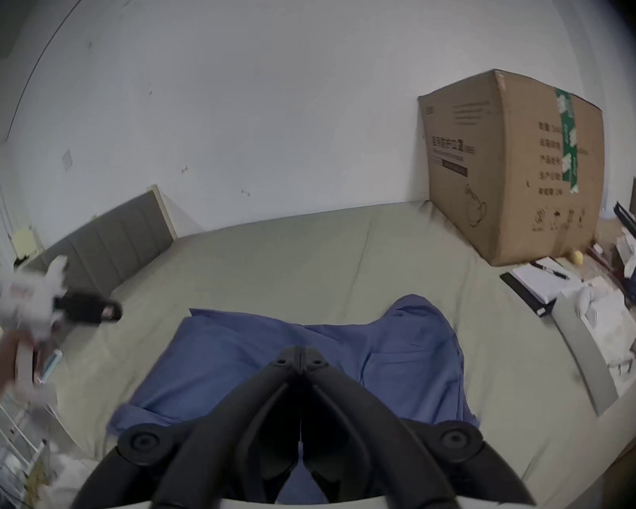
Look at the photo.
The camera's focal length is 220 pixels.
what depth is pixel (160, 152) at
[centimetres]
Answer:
Approximately 101 centimetres.
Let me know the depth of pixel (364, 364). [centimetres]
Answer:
About 35 centimetres.
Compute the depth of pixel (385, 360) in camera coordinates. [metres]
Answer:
The camera is 0.35 metres from pixel (385, 360).
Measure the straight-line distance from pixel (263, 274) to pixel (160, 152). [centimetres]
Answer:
105 centimetres
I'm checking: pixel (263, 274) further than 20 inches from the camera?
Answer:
yes
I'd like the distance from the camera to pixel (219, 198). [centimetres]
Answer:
Close to 113 centimetres.
